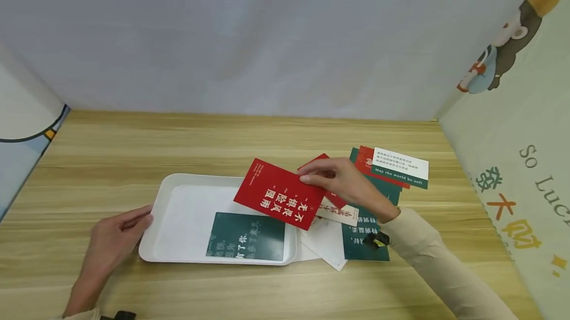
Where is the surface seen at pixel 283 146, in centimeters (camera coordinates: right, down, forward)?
(-0.3, -3.9, 64.0)

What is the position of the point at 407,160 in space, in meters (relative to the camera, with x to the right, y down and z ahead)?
(0.319, 0.002, 0.640)

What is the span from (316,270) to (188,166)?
1.206 ft

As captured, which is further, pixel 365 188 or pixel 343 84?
pixel 343 84

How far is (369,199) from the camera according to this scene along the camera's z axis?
37.1 centimetres

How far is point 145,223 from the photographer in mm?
440

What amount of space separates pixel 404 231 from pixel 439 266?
0.07 m

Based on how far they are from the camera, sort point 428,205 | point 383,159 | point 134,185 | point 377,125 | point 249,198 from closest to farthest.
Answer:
1. point 249,198
2. point 134,185
3. point 428,205
4. point 383,159
5. point 377,125

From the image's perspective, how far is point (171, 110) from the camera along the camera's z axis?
672 mm

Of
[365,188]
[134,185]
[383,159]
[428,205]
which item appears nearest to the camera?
[365,188]

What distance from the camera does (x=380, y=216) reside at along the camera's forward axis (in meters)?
0.36

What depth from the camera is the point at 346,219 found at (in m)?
0.53

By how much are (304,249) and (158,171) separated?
0.36 meters

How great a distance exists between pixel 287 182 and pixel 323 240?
6.53 inches

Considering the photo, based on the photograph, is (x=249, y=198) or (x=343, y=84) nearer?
(x=249, y=198)

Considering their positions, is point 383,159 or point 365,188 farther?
point 383,159

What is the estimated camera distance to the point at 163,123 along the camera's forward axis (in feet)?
2.10

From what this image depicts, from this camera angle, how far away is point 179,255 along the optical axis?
458mm

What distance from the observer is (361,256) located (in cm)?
49.0

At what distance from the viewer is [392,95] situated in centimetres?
69.4

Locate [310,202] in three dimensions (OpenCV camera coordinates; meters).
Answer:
(0.045, 0.084, 0.441)

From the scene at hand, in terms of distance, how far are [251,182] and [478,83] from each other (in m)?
0.62

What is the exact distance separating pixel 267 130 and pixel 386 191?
1.123ft
